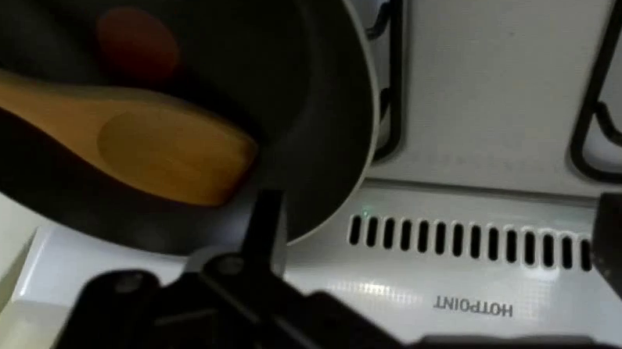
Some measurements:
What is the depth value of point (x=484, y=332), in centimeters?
Roughly 34 cm.

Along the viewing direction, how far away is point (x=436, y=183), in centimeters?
Roughly 39 cm.

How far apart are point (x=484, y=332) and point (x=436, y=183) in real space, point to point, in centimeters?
Roughly 10 cm.

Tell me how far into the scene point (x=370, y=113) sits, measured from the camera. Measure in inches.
Roughly 10 in.

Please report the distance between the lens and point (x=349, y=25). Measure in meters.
Roughly 0.23 m.

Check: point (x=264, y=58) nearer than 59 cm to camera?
Yes.

